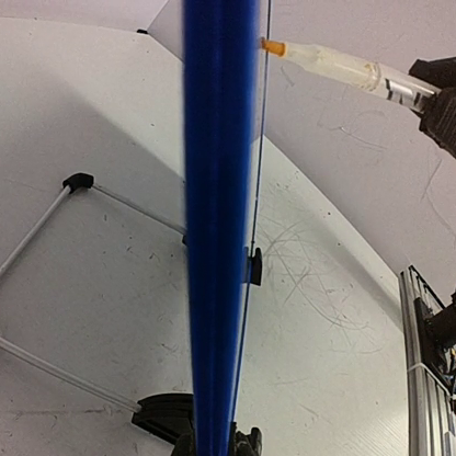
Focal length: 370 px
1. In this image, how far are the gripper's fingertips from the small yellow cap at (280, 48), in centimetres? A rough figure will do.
11
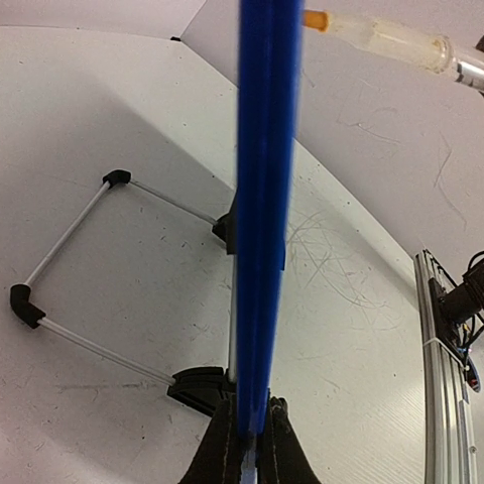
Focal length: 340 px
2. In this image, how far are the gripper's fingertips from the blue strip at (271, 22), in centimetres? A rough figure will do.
10
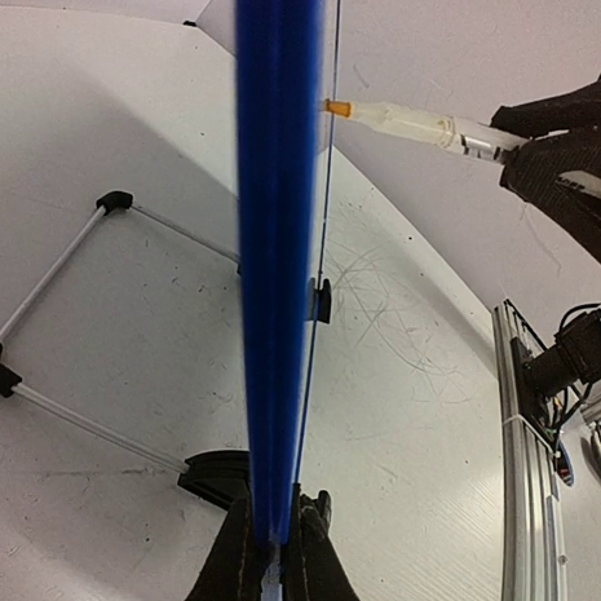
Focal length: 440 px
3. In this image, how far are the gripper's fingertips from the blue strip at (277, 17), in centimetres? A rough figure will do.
10
